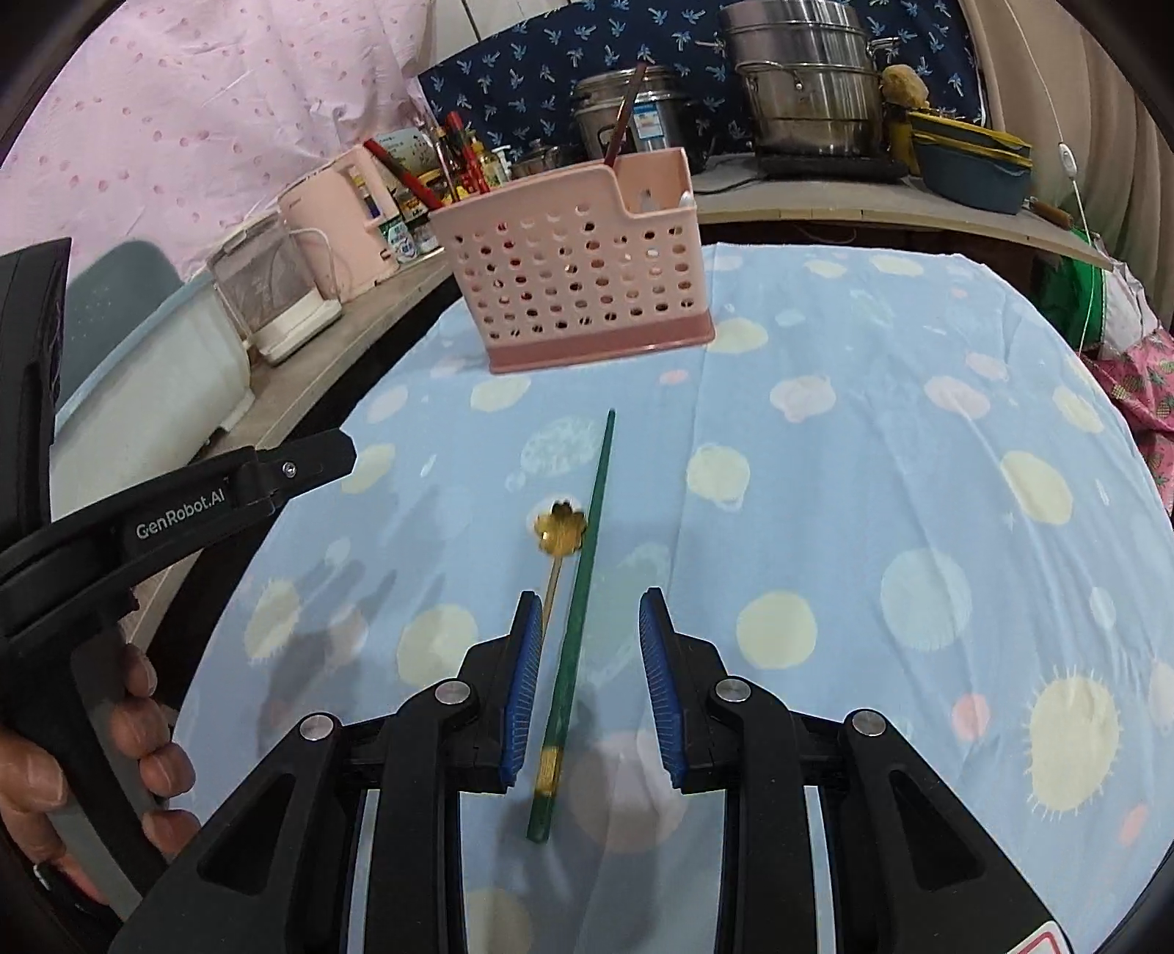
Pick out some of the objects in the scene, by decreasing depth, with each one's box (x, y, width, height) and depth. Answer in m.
seasoning bottle: [433, 126, 35, 75], 0.887 m
seasoning bottle: [469, 130, 39, 59], 0.877 m
stainless steel pot: [511, 140, 54, 39], 0.868 m
seasoning bottle: [379, 199, 38, 65], 0.706 m
stainless steel pot: [573, 66, 134, 106], 0.641 m
pink plastic basket: [432, 149, 282, 224], 0.285 m

